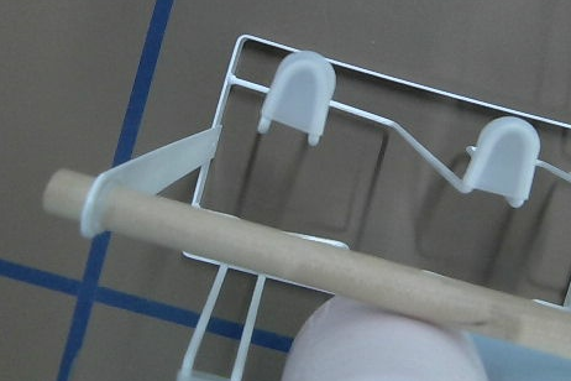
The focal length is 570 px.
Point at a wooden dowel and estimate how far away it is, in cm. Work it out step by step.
Location: (402, 290)
Endpoints: (412, 315), (424, 272)
Size in pixels = √((424 − 412)² + (315 − 272)²) = 45 px
True size ≈ 1.3 cm
Distance = focal length × true size ÷ size in pixels = 570 × 1.3 ÷ 45 = 16.5 cm
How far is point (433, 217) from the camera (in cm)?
33.7
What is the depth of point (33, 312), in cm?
34.3
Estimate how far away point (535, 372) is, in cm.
20.4
